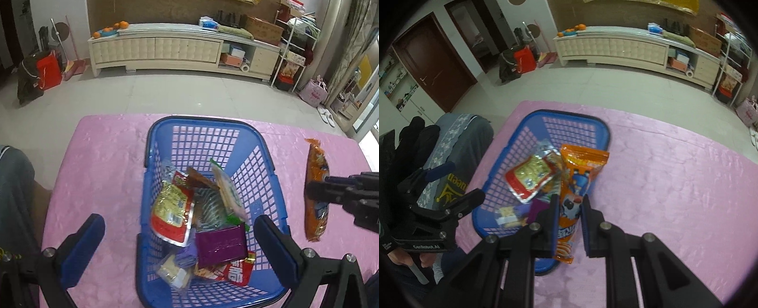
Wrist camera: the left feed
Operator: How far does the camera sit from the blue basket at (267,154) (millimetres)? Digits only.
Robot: 245
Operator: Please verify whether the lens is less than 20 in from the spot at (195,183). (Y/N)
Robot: Y
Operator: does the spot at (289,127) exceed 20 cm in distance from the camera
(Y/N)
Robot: Y
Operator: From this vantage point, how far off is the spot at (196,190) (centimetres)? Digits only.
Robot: 29.9
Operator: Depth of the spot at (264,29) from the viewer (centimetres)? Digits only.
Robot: 120.5
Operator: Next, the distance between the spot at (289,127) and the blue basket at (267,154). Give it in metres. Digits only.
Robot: 0.341
